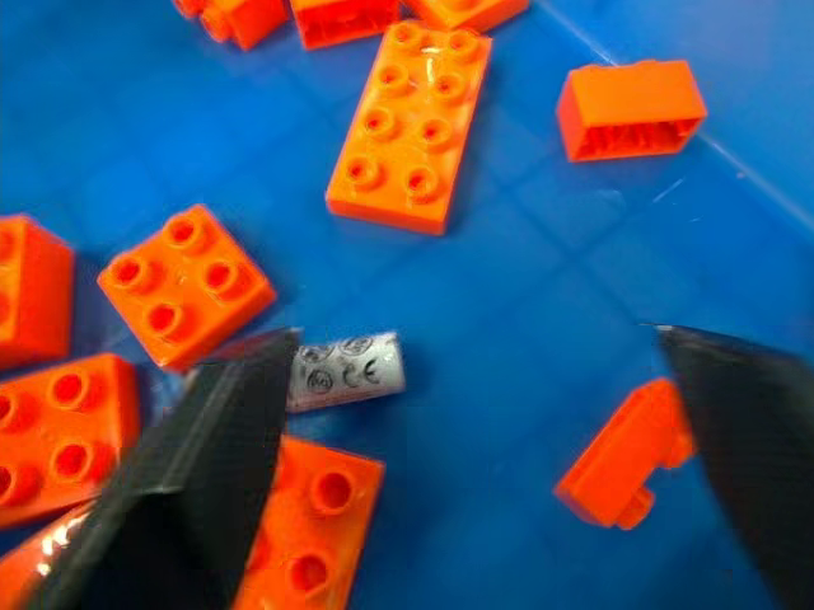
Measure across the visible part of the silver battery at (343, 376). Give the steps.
True size: about 1.4 cm
Opposite edges: (338, 342), (347, 402)
Apparent size = sqrt((347 - 338)^2 + (402 - 342)^2) = 61 px
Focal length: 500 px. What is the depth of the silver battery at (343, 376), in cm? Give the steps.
Depth = focal length * true size / apparent size = 500 * 1.4 / 61 = 11.5 cm
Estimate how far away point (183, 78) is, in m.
0.16
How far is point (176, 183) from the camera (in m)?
0.15
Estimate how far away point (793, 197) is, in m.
0.14
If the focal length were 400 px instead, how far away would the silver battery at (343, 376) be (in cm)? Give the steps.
Depth = focal length * true size / apparent size = 400 * 1.4 / 61 = 9.2 cm
